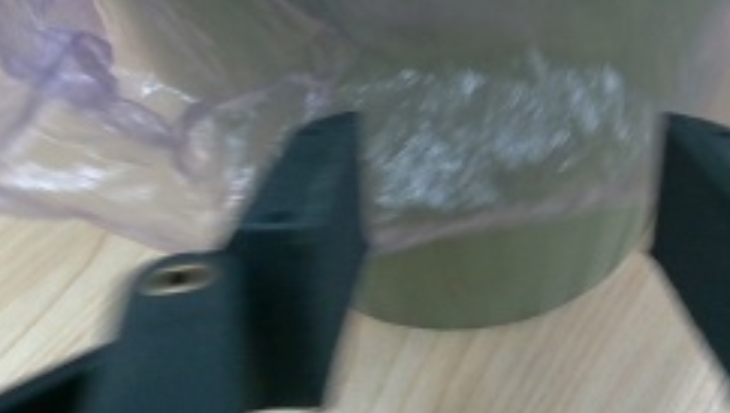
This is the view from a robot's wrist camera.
What depth does the camera see the spot at pixel (x=272, y=378) at? Answer in a sentence.

As far as I can tell, the spot at pixel (x=272, y=378) is 8.4 centimeters from the camera.

Between the spot at pixel (x=76, y=254) and the spot at pixel (x=122, y=336), what's closest to the camera? Answer in a sentence.

Of the spot at pixel (x=76, y=254) and the spot at pixel (x=122, y=336), the shallower in depth is the spot at pixel (x=122, y=336).

Which of the two, the spot at pixel (x=719, y=137) or the spot at pixel (x=592, y=342), is further from the camera? Answer in a sentence.

Comparing the spot at pixel (x=592, y=342) and the spot at pixel (x=719, y=137), the more distant object is the spot at pixel (x=592, y=342).

Estimate how far from the lens the spot at pixel (x=680, y=396) is. Answer in a sentence.

In this image, the depth of the spot at pixel (x=680, y=396) is roughly 19.3 centimeters.

I need the actual distance from the spot at pixel (x=76, y=254) to the spot at pixel (x=680, y=396), not the on-screen one. Answer in a sentence.

The 3D distance between the spot at pixel (x=76, y=254) and the spot at pixel (x=680, y=396) comes to 22.3 centimeters.

how far away is the spot at pixel (x=592, y=342) from the spot at pixel (x=719, y=137)
Reply in plain English.

Straight-line distance, the spot at pixel (x=719, y=137) to the spot at pixel (x=592, y=342): 13.5 centimeters.

